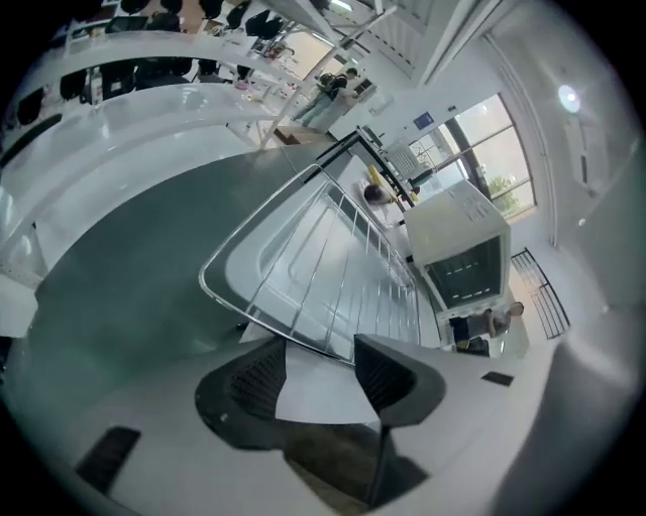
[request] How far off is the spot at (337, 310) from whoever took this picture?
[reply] 16.1 cm
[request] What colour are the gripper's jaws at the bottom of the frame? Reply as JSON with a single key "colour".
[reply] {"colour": "black"}
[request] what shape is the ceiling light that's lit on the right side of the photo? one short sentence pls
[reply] It looks round.
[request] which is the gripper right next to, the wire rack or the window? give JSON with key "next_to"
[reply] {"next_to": "wire rack"}
